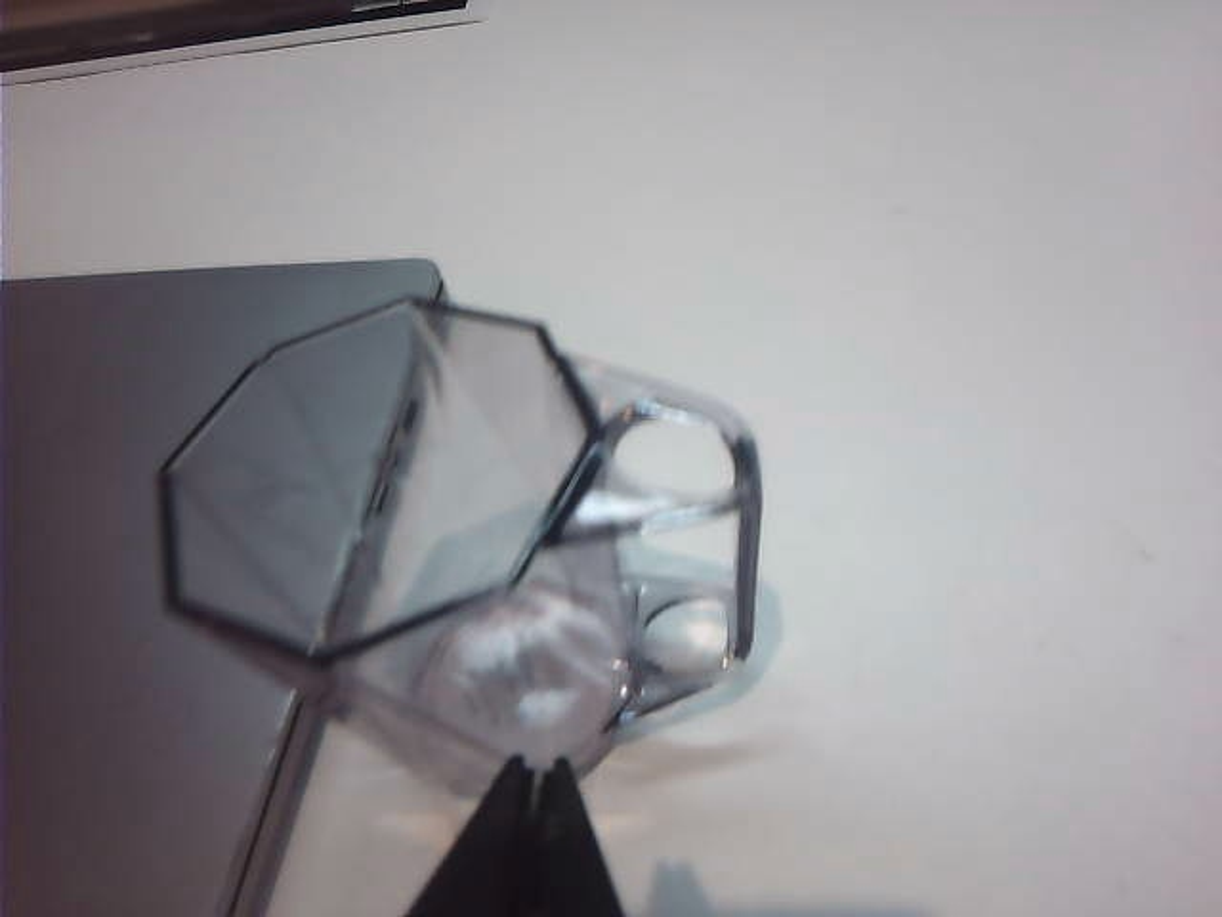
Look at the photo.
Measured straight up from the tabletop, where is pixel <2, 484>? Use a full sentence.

Measured up from the tabletop, pixel <2, 484> is at 2.2 centimeters.

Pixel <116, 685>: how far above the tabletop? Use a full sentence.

Relative to the tabletop, the height of pixel <116, 685> is 2.0 centimeters.

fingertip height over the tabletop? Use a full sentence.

To bring its tips level with the tabletop, the hand must descend 12.2 centimeters.

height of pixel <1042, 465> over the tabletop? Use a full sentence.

Measured up from the tabletop, pixel <1042, 465> is at 0.0 centimeters.

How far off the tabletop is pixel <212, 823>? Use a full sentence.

Relative to the tabletop, the height of pixel <212, 823> is 1.9 centimeters.

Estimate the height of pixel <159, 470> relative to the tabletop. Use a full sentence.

Pixel <159, 470> is 2.1 centimeters above the tabletop.

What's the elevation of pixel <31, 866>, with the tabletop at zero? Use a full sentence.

Relative to the tabletop, the height of pixel <31, 866> is 1.9 centimeters.

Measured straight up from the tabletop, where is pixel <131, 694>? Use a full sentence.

Relative to the tabletop, the height of pixel <131, 694> is 2.0 centimeters.

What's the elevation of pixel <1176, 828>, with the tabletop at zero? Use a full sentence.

Measured up from the tabletop, pixel <1176, 828> is at 0.0 centimeters.

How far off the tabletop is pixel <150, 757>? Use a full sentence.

Relative to the tabletop, the height of pixel <150, 757> is 1.9 centimeters.

